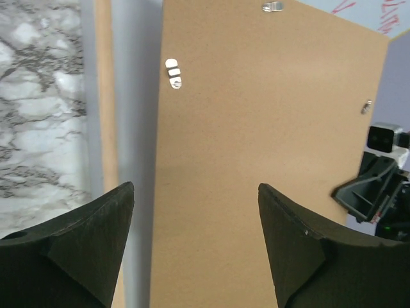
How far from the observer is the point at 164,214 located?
22.4cm

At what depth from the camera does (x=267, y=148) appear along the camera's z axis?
0.854 feet

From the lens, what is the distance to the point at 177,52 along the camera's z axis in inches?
7.51

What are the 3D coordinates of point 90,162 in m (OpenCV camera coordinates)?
(-0.102, 0.004, 0.218)

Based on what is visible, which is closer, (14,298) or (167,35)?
(14,298)

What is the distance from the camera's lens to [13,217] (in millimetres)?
177

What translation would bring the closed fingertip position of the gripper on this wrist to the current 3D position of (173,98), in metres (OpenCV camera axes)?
(-0.020, -0.065, 0.050)

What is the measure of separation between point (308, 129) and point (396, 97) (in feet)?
1.872

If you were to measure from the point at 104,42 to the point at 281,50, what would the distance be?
15.8 centimetres

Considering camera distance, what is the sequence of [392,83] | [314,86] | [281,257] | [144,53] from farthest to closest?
[392,83] > [314,86] > [144,53] > [281,257]

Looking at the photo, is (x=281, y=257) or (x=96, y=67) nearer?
(x=281, y=257)

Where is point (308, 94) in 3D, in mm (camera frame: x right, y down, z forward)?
(110, -67, 270)

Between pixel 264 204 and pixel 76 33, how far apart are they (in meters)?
0.192

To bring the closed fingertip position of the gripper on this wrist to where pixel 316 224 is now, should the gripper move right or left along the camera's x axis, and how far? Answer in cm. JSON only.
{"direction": "right", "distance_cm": 4.4}

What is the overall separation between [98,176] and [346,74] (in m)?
0.292

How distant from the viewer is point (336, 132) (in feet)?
1.021

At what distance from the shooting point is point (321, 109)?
0.942 ft

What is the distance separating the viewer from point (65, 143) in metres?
0.199

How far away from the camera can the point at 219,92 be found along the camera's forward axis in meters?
0.217

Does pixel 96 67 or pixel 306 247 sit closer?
pixel 306 247

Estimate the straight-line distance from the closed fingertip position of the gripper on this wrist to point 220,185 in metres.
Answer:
0.096

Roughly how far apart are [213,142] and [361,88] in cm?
21.7

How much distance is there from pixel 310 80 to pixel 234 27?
0.108m

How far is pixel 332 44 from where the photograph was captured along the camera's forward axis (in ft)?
0.870

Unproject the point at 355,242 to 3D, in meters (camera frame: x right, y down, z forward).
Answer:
(0.038, 0.022, 0.063)

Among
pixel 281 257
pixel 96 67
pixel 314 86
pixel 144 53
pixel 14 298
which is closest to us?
pixel 14 298

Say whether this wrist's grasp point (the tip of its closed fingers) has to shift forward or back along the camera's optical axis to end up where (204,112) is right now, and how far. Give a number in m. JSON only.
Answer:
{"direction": "forward", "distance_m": 0.066}
